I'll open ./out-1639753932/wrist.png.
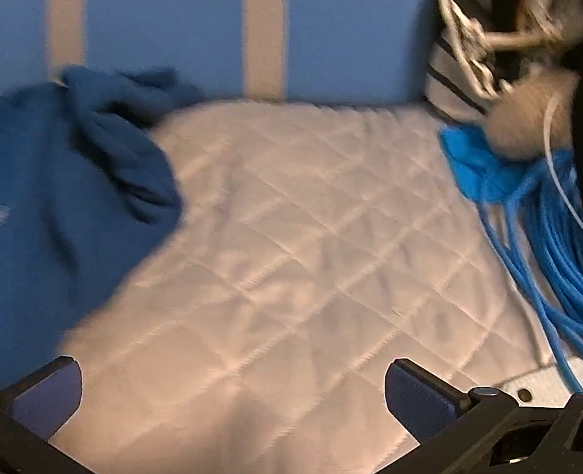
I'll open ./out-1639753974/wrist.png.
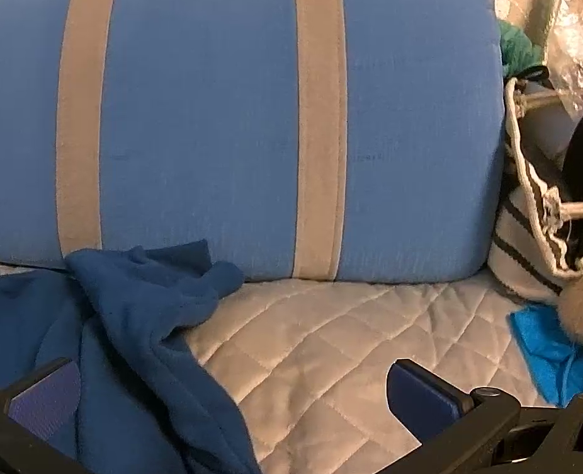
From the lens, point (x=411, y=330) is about 15.3 inches away.
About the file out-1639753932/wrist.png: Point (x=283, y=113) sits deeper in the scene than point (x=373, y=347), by 8.2 inches.
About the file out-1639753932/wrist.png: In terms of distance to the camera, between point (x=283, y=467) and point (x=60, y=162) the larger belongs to point (x=60, y=162).
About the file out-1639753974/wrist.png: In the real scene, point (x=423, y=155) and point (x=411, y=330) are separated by 6.0 inches, point to point.
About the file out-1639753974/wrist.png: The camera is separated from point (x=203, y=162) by 15.6 inches.
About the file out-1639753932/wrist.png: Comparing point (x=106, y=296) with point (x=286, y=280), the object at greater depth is point (x=286, y=280).
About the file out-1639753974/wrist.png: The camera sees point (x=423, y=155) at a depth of 16.2 inches.
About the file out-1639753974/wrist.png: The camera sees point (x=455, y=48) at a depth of 15.7 inches.
